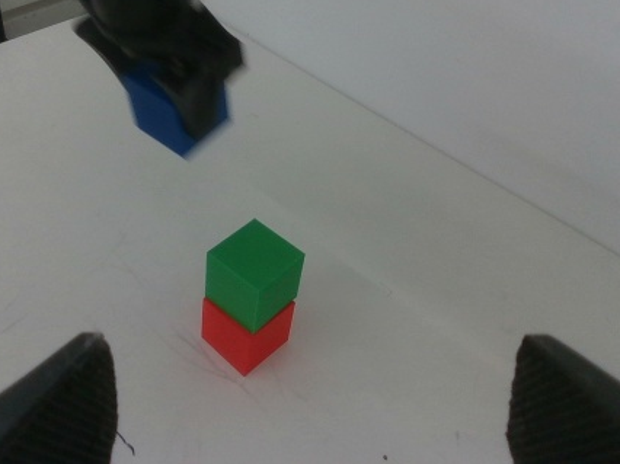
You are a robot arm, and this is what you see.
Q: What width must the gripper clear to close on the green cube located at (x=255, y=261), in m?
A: ~0.068 m
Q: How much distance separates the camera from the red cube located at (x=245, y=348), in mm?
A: ~495 mm
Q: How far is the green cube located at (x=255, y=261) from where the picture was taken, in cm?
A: ~46.0 cm
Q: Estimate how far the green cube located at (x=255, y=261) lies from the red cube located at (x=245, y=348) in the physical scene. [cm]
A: ~7.8 cm
